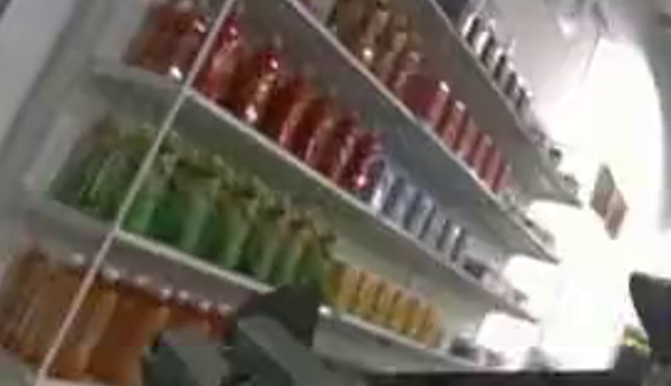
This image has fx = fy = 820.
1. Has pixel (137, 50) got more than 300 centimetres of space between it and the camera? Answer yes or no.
no
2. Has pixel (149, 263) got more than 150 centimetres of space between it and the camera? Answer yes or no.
yes
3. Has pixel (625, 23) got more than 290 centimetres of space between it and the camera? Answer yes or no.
yes
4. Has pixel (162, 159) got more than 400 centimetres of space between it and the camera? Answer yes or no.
no
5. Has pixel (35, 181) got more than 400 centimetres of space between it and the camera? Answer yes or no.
no
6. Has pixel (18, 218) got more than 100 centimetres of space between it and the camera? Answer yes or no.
yes
